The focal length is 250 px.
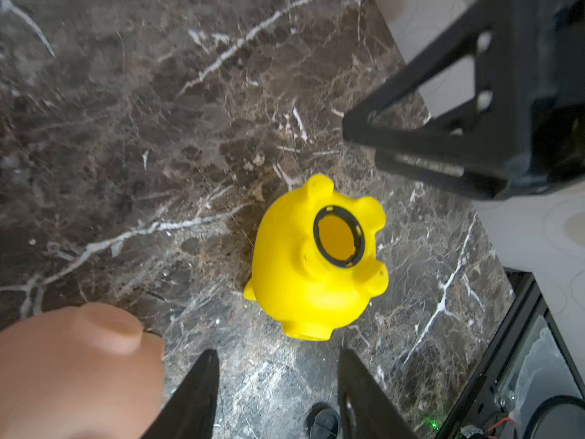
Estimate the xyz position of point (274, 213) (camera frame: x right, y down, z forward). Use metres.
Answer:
(-0.016, -0.004, 0.201)

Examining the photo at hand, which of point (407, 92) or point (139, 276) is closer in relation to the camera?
point (407, 92)

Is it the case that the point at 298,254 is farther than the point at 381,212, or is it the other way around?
the point at 381,212

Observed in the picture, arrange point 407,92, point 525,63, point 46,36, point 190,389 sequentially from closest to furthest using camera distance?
point 190,389 < point 525,63 < point 407,92 < point 46,36

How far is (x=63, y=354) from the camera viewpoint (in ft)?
0.396

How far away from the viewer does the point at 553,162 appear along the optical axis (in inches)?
4.77

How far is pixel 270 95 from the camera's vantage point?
29.0 centimetres

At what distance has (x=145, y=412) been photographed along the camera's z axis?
147 millimetres

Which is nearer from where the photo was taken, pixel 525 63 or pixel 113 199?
pixel 525 63

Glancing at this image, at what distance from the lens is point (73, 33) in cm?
21.0

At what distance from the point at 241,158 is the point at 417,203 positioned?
262 millimetres

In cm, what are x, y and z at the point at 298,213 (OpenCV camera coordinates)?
(0.4, -0.4, 18.6)

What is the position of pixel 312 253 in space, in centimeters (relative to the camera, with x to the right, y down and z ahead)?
(1.3, 2.2, 17.5)

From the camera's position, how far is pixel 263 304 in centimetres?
19.8

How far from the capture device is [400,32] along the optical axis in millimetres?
456

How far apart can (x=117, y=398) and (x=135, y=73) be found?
0.246m

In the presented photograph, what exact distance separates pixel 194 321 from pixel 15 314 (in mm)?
125

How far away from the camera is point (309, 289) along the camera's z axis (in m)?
0.175

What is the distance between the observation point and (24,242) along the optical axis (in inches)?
6.95

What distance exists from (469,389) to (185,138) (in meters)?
0.481

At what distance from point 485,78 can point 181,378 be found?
27.0 centimetres

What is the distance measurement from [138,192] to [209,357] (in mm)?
182

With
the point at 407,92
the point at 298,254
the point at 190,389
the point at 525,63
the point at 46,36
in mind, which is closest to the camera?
the point at 190,389
